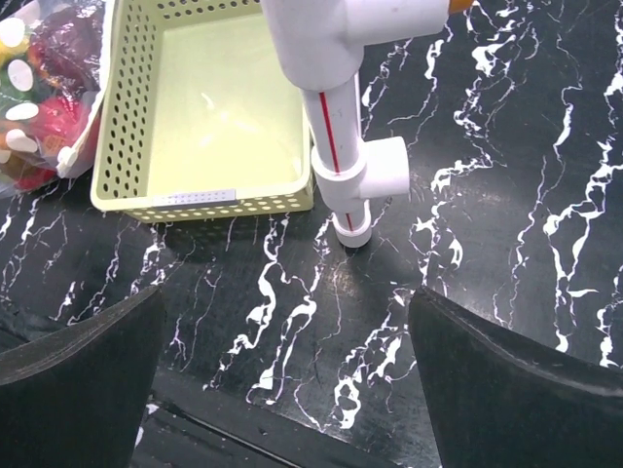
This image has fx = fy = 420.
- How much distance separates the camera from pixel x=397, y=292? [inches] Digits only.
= 15.7
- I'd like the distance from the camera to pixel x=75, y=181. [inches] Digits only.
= 19.6
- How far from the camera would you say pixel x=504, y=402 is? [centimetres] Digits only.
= 8.3
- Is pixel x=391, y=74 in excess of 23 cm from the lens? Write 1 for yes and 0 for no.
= 1
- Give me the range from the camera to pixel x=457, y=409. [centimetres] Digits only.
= 10.7
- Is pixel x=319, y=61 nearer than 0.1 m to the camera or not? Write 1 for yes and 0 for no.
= 0
